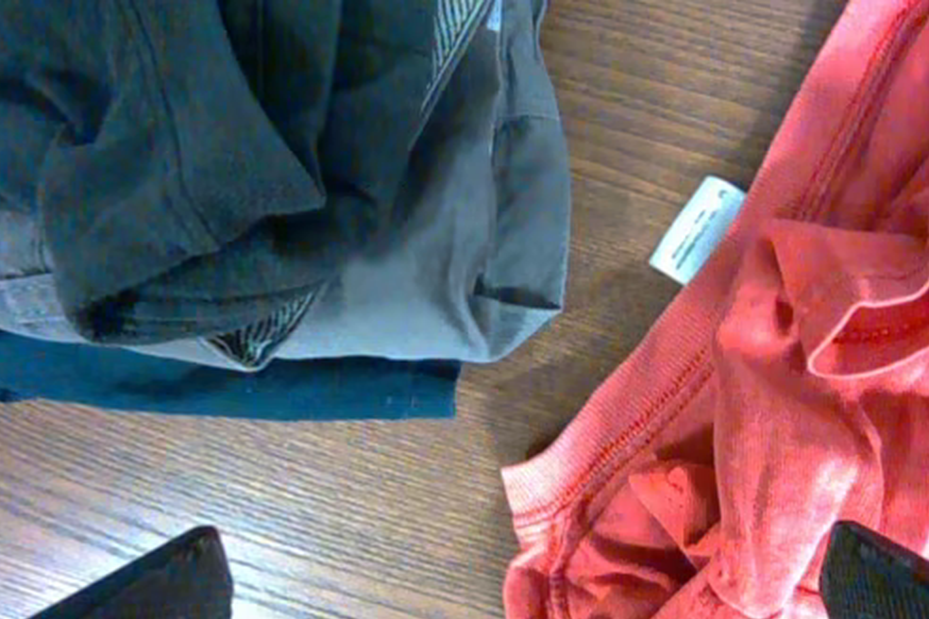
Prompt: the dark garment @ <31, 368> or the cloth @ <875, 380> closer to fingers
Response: The cloth

